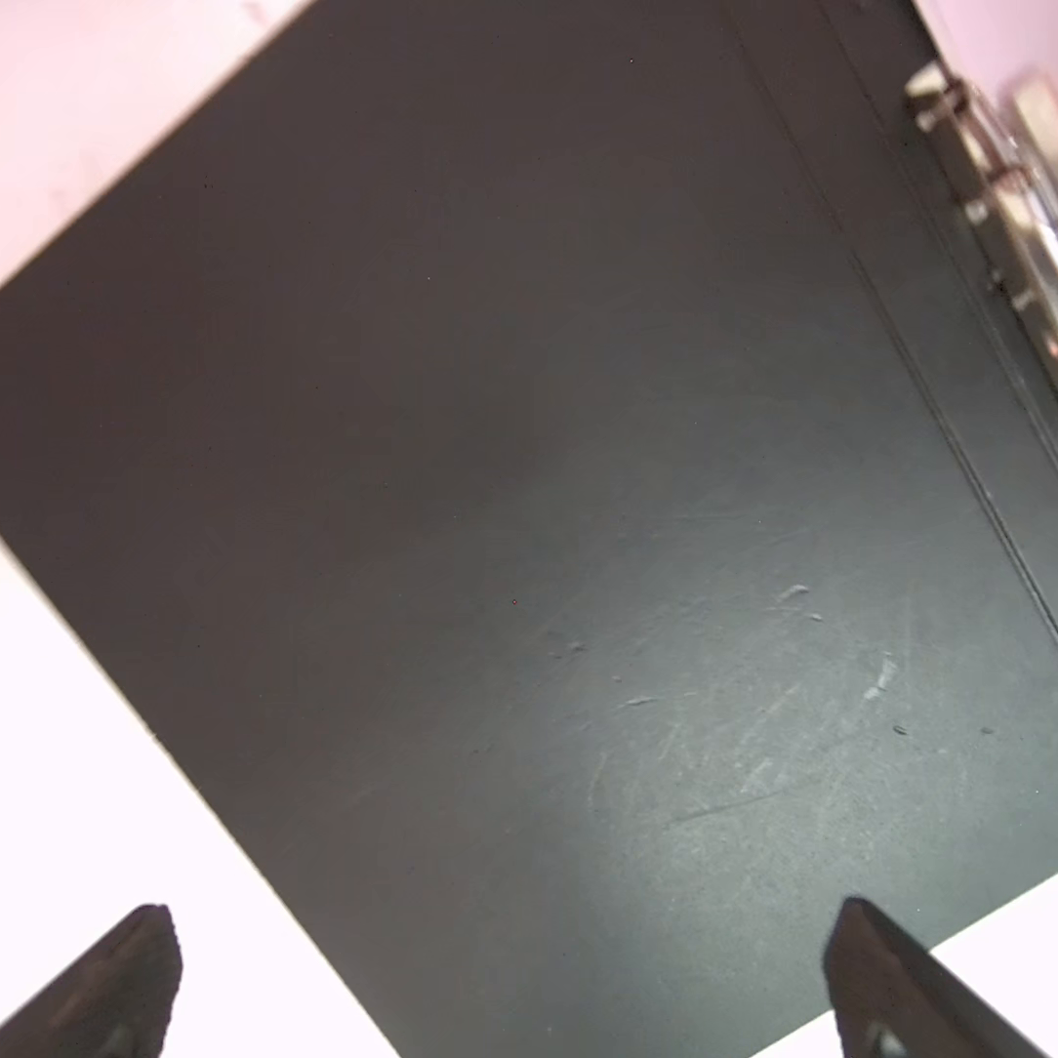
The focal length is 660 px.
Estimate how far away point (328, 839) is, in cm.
20.3
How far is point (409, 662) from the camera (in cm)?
19.3
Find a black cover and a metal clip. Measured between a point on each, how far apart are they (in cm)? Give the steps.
Black cover: pixel (462, 457), depth ≈ 18.2 cm
Metal clip: pixel (1039, 255), depth ≈ 16.6 cm
Difference in the image plane ≈ 15.4 cm
Depth difference = 18.2 - 16.6 = 1.6 cm
Distance = √(difference in the image plane² + depth difference²) = √(15.4² + 1.6²) = 15.5 cm
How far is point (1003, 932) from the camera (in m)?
0.203
